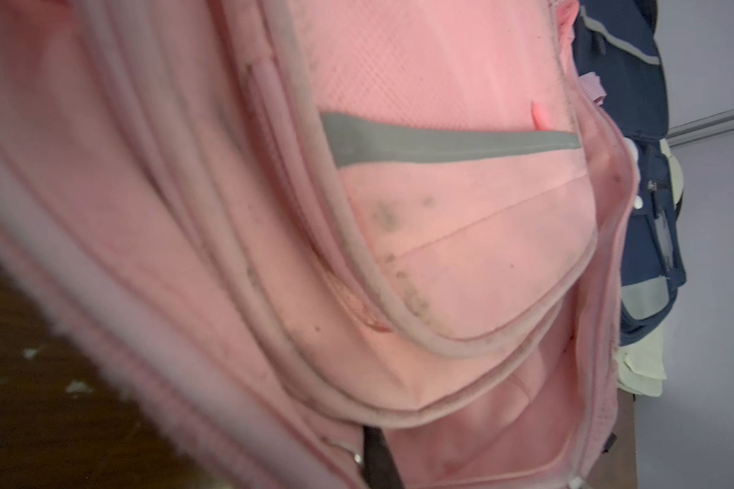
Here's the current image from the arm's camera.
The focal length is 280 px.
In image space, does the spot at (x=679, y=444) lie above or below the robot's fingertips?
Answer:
Below.
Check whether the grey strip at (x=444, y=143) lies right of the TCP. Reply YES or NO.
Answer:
YES.
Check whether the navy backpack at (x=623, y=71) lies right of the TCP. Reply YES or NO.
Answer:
YES.
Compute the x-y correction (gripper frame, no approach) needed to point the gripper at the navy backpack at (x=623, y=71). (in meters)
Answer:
Right by 0.304 m / up by 0.103 m.
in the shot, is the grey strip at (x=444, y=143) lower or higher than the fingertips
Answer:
Higher.
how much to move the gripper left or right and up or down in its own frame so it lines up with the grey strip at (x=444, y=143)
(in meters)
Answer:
Right by 0.029 m / up by 0.075 m.
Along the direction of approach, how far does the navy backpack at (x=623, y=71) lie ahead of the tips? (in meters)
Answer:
0.289 m.
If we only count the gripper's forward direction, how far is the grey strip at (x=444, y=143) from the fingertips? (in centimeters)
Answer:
2.2 cm.
